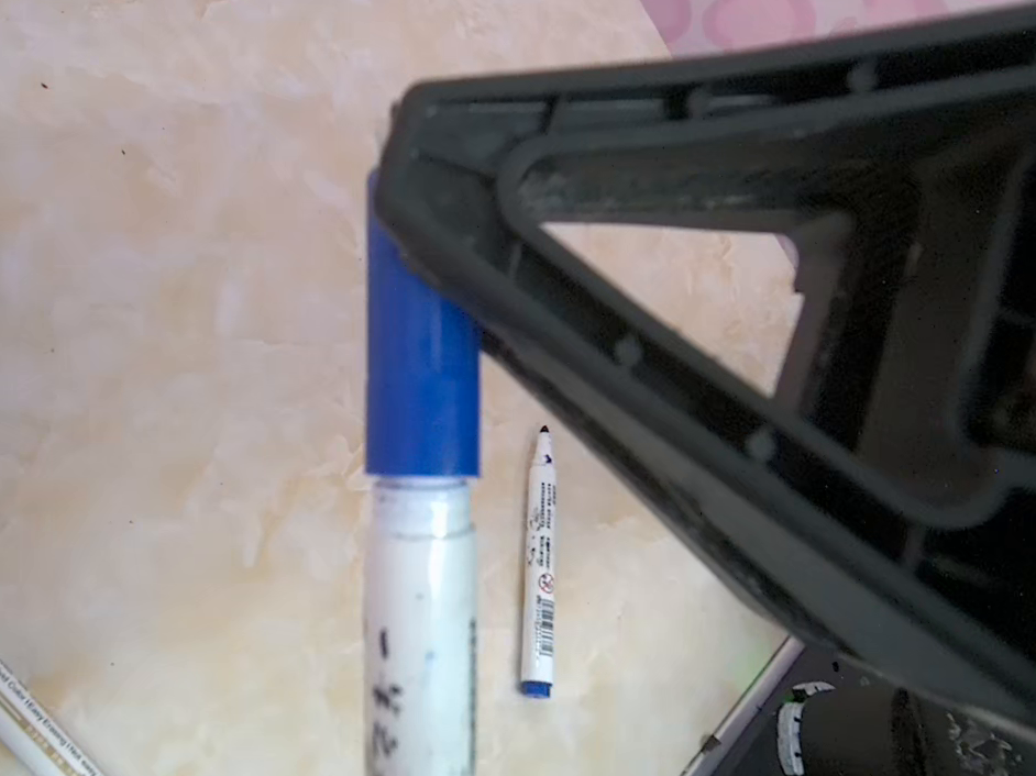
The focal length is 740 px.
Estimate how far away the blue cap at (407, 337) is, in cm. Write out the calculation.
Real size: about 1.3 cm
Edge pixels: (366, 337), (478, 337)
Apparent size = 478 - 366 = 112 px
Depth = focal length * real size / apparent size = 740 * 1.3 / 112 = 8.6 cm
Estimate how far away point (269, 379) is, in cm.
32.1
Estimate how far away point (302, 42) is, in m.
0.396
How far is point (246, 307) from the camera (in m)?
0.327
